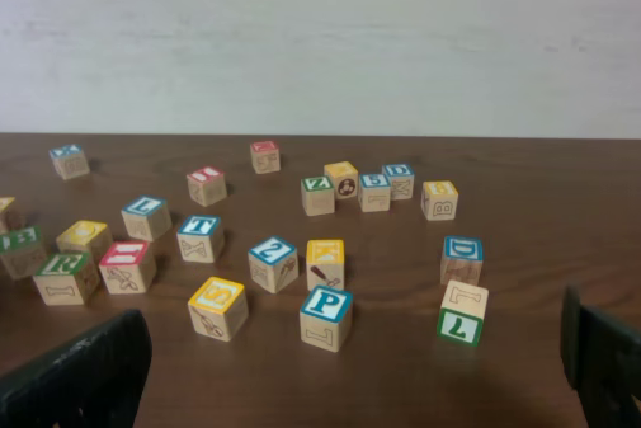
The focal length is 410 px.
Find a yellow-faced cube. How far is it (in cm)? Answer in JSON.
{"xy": [438, 198], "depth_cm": 42.5}
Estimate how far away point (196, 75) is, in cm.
57.7
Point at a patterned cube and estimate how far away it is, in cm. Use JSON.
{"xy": [272, 257], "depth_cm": 33.3}
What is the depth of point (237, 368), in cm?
28.1
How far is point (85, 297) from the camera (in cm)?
32.6
